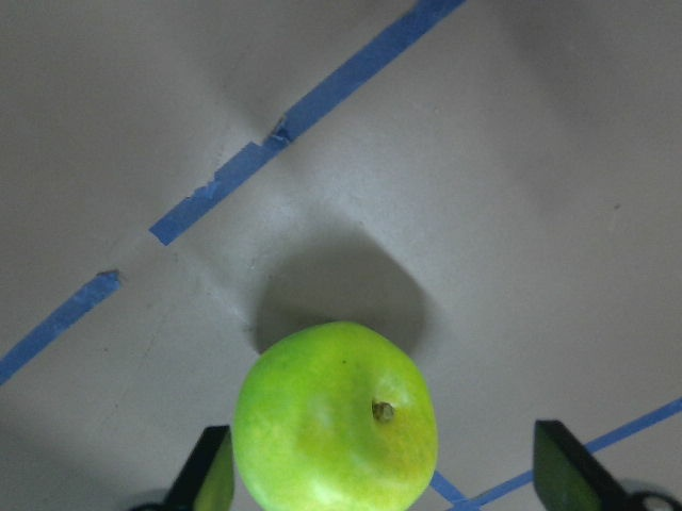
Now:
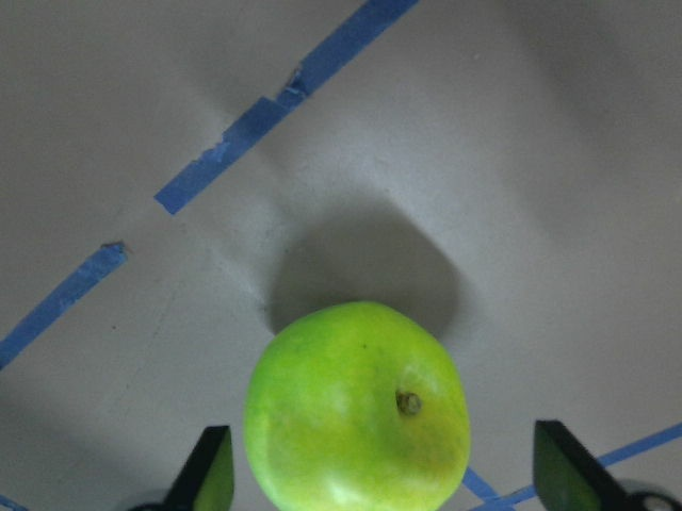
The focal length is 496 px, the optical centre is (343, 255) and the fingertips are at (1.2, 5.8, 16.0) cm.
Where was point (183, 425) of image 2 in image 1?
[170, 441]
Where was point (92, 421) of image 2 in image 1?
[80, 440]
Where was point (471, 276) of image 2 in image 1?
[436, 297]
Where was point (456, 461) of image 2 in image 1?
[426, 462]
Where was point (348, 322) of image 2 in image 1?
[329, 340]
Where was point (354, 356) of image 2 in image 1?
[335, 370]
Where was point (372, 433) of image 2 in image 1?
[351, 439]
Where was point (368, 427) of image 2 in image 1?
[348, 433]
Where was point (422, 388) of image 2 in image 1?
[395, 398]
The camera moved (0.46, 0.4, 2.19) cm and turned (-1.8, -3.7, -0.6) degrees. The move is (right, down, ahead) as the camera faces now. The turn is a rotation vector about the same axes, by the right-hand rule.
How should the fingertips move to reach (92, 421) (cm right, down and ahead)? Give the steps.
Match in image 1: (80, 440)
Lens distortion: small
With the camera's turn undone = (80, 440) rotated by (1.8, 3.7, 0.6) degrees = (121, 415)
Shift in x = 121 - 92 = 29 px
Pixels from centre = 121 - 343 = -222 px
Depth = (focal length * move right - pixels from centre * move ahead) / shift = (496 * 0.46 - (-222) * 2.19) / 29 = (228.16 - (-486.18)) / 29 = 714.34 / 29 = 24.6 cm
Right of the camera = (x - centre x) * depth / focal length = (92 - 343) * 24.6 / 496 = -12.4 cm
Down from the camera = (y - centre y) * depth / focal length = (421 - 255) * 24.6 / 496 = 8.2 cm
Offset = (right, down, depth) - fingertips = (-12.4, 8.2, 24.6) - (1.2, 5.8, 16.0) = (-13.6, 2.4, 8.6) cm
Would the fingertips close on that exact spot? no
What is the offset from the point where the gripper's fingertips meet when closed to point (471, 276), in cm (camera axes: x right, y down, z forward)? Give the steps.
Match in image 1: (436, 297)
Lens distortion: small
With the camera's turn undone = (436, 297) rotated by (1.8, 3.7, 0.6) degrees = (469, 283)
Shift in y = 283 - 276 = 7 px, too small to triangulate
Estimated depth ≈ 19.8 cm
Right of the camera = (x - centre x) * depth / focal length = (471 - 343) * 19.8 / 496 = 5.1 cm
Down from the camera = (y - centre y) * depth / focal length = (276 - 255) * 19.8 / 496 = 0.8 cm
Offset = (right, down, depth) - fingertips = (5.1, 0.8, 19.8) - (1.2, 5.8, 16.0) = (3.9, -5.0, 3.8) cm
Would the fingertips close on that exact spot? no
